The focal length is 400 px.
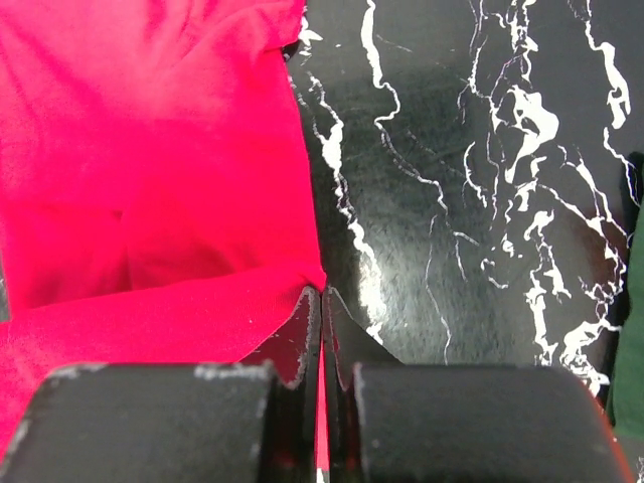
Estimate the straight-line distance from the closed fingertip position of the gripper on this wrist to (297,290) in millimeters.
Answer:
39

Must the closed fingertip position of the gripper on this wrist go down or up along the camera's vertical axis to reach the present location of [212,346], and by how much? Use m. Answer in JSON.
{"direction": "down", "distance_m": 0.025}

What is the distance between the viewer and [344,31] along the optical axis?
23.9 centimetres

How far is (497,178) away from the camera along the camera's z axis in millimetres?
243

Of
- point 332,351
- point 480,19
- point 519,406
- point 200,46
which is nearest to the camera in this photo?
point 519,406

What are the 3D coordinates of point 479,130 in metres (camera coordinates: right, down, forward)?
(0.095, -0.071, 0.242)

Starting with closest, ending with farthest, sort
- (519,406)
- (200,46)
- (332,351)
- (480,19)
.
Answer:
(519,406) < (332,351) < (200,46) < (480,19)

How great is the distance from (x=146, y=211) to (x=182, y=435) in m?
0.219

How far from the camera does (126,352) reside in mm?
168

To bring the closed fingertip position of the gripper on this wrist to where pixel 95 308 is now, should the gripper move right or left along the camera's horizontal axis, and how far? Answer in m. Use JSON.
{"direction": "left", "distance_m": 0.098}

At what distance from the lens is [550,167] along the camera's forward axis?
0.243m

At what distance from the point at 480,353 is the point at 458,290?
0.142ft

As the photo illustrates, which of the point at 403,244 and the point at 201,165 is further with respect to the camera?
the point at 403,244

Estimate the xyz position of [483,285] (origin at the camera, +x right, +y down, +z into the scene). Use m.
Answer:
(0.099, 0.025, 0.246)

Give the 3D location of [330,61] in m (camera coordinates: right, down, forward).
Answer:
(0.003, -0.113, 0.240)

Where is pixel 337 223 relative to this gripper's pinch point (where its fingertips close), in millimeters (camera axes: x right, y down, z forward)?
(9, -33, 96)

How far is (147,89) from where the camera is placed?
0.221 m

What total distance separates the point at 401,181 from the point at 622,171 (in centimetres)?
13.8

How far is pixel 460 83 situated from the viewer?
0.240 m

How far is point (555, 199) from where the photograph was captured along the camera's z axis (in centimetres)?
24.3

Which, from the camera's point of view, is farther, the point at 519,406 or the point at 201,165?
the point at 201,165

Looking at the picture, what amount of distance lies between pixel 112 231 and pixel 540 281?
263 mm

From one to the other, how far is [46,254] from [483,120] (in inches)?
10.89

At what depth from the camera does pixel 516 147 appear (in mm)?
242

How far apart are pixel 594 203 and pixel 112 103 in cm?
29.5

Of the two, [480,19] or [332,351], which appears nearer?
[332,351]

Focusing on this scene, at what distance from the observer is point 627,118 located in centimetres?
24.1
